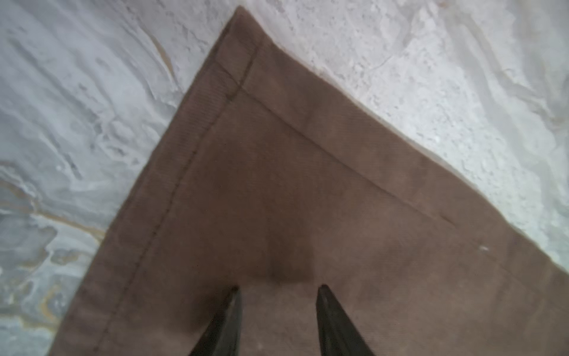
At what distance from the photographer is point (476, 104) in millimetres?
121

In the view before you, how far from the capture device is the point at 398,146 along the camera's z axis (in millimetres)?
112

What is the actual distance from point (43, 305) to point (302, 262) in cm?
11.4

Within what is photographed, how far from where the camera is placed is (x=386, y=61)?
0.356ft

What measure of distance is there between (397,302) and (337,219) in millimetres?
61

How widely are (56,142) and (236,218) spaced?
0.260 feet

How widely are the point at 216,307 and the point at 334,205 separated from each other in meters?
0.076

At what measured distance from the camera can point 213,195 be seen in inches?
3.70

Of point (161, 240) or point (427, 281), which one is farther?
point (427, 281)

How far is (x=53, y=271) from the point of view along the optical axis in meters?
0.084

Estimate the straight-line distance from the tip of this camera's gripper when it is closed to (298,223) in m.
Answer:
0.035

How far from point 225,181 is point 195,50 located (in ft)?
0.187

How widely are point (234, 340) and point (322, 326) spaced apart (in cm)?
3.6

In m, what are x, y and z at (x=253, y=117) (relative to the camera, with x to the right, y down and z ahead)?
(-0.012, -0.030, 0.095)

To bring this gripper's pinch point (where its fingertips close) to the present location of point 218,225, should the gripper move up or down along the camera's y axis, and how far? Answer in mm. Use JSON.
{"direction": "up", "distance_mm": 32}

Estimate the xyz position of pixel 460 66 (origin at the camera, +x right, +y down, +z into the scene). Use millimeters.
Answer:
(108, -65, 118)

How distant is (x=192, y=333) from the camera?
0.315 feet

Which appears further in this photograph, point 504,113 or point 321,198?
point 504,113

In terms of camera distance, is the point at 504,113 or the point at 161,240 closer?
the point at 161,240

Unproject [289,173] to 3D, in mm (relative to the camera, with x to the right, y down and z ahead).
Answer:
(5, -5, 100)

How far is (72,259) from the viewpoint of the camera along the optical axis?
0.280 feet

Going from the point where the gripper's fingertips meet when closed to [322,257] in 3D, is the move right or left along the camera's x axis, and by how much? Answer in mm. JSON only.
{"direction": "right", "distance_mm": 24}

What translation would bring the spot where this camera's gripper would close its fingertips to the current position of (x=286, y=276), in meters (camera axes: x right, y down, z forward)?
(0.005, -0.006, 0.009)

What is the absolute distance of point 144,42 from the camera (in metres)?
0.086

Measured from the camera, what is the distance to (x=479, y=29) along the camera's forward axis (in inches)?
4.68
